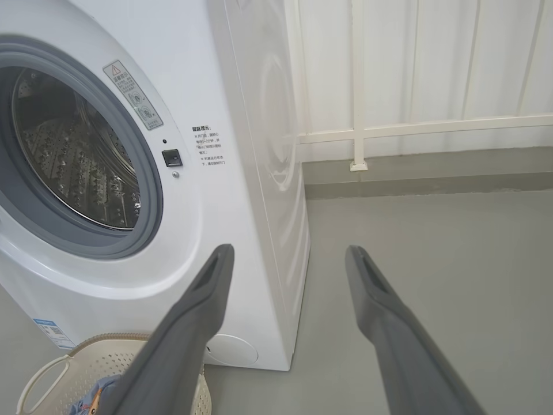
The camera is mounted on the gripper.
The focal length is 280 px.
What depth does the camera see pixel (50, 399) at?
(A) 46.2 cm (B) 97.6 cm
A

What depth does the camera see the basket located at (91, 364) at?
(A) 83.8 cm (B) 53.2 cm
B

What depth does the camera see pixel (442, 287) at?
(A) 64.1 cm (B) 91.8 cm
A

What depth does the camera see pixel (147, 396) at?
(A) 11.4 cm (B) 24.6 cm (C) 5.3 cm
C

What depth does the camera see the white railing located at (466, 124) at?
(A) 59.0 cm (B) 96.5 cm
B

